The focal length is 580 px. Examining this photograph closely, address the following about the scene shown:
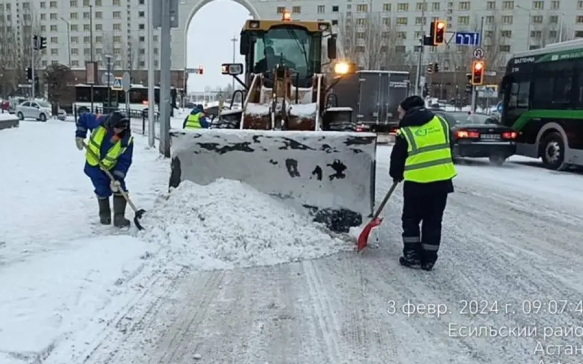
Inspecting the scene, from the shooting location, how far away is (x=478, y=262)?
5877 millimetres

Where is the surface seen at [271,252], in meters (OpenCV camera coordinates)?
(-0.20, 0.71, 5.79)

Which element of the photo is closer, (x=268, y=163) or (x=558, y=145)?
(x=268, y=163)

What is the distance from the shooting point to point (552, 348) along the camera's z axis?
12.7 feet

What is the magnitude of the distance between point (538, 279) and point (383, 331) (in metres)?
2.07

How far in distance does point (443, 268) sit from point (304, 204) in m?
1.76

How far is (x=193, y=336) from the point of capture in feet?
13.0

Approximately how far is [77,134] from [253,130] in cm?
214

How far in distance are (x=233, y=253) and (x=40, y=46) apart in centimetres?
3861

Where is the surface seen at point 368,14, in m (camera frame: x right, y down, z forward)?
(9.62, -21.08, 72.24)

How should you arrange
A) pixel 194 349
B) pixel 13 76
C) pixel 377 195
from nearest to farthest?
pixel 194 349 < pixel 377 195 < pixel 13 76

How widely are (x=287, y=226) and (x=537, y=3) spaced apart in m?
84.8

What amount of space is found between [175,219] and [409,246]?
8.09 ft

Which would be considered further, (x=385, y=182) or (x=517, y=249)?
(x=385, y=182)

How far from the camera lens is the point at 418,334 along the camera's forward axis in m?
4.08

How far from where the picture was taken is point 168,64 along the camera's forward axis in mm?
14216

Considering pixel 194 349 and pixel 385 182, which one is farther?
pixel 385 182

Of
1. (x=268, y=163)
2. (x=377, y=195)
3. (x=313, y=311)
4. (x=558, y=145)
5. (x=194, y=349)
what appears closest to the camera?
(x=194, y=349)

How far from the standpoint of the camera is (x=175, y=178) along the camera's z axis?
6.78m

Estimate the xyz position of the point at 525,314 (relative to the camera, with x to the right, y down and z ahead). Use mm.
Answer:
(1813, 1029, 4470)

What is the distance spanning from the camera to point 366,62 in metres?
61.8

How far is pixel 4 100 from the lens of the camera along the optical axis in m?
49.9

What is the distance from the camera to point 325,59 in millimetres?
10158
